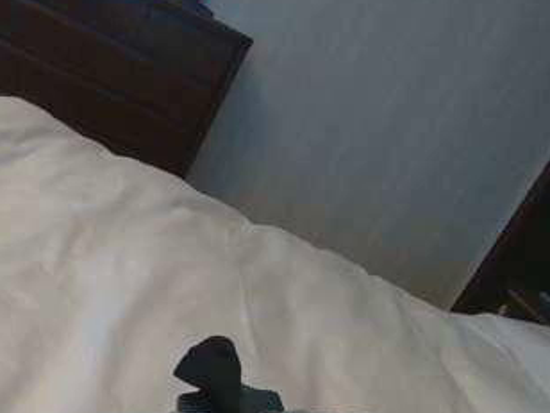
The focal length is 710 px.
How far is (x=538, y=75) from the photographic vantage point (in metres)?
3.41

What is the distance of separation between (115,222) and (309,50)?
8.064 ft

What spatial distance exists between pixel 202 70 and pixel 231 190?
0.80m

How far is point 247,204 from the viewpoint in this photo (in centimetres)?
337.0

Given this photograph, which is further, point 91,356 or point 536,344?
point 536,344

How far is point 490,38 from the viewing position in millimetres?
3322

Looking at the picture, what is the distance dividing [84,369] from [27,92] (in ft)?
7.44

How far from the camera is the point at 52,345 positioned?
22.03 inches

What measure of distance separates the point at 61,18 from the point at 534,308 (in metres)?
1.86

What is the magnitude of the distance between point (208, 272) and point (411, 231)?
2760mm

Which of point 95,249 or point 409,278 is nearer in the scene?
point 95,249

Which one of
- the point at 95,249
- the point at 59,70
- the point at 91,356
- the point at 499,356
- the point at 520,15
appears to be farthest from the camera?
the point at 520,15

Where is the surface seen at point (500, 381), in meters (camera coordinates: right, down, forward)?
(0.336, 0.265, 1.094)

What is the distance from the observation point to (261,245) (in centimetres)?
116.6

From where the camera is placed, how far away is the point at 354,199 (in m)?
3.45

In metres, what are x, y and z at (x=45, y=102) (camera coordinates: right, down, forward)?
(-0.875, -0.396, 2.618)

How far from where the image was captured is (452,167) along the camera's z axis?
11.395 feet

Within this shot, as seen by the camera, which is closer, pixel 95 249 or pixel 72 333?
pixel 72 333

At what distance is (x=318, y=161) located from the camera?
132.74 inches

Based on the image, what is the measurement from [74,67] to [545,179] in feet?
7.17

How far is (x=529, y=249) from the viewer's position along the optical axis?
3.45 m

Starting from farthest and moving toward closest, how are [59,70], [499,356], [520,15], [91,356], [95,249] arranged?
[520,15] → [59,70] → [499,356] → [95,249] → [91,356]

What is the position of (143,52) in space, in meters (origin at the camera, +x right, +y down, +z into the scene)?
(-0.495, -0.575, 2.628)
